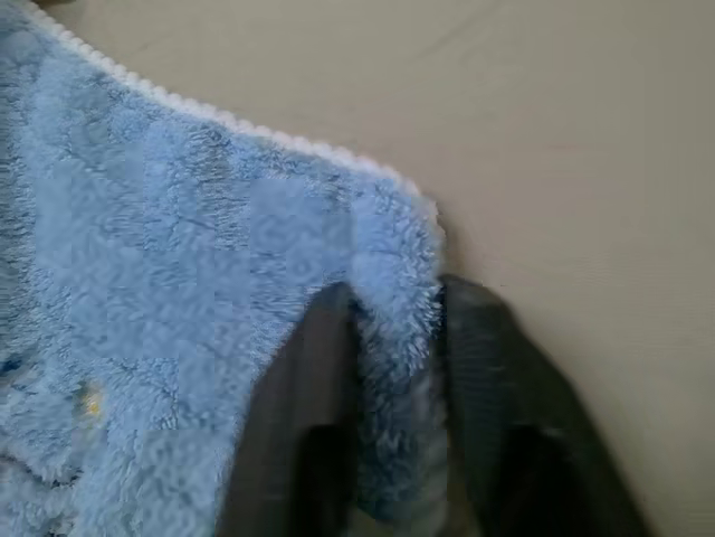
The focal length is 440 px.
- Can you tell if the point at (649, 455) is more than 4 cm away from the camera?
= Yes.
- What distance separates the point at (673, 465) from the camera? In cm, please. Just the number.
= 7.9
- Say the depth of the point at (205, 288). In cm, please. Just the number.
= 10.3
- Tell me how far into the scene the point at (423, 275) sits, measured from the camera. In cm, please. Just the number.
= 8.8
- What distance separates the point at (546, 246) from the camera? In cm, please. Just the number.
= 10.1
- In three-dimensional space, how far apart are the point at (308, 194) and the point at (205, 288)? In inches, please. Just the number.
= 1.3
